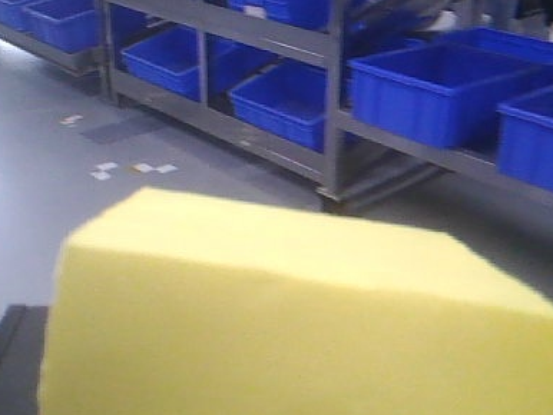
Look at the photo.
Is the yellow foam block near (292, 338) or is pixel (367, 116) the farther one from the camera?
pixel (367, 116)

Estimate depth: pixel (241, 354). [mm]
81

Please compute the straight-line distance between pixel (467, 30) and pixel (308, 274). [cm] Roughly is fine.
231

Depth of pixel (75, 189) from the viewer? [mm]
2423

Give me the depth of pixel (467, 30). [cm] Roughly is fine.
224

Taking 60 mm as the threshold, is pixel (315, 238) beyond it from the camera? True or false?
True

